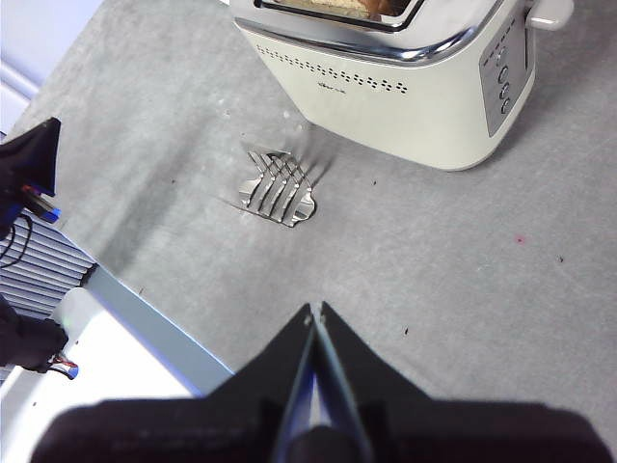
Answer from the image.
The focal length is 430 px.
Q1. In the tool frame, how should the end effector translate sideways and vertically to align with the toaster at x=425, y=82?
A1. right by 79 mm and up by 57 mm

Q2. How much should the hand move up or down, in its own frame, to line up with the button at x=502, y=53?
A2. up by 77 mm

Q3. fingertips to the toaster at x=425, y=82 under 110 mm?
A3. no

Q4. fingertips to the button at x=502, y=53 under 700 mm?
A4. yes

